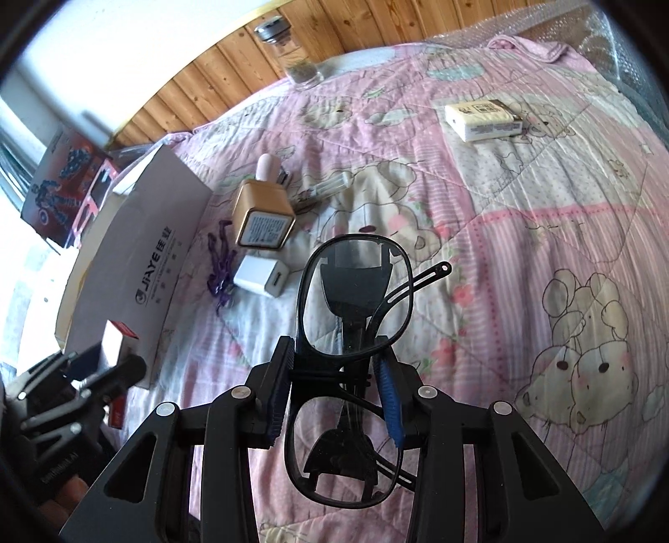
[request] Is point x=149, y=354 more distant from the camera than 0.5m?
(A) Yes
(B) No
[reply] B
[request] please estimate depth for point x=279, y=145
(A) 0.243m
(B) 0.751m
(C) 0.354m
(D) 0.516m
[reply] C
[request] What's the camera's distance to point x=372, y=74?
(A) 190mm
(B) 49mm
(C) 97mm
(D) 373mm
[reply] D
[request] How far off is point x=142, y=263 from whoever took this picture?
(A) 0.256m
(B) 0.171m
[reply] A
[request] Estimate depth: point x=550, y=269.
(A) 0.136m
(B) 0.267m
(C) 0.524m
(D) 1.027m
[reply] A
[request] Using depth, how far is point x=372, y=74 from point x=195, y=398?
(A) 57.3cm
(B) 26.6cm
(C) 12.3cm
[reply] A
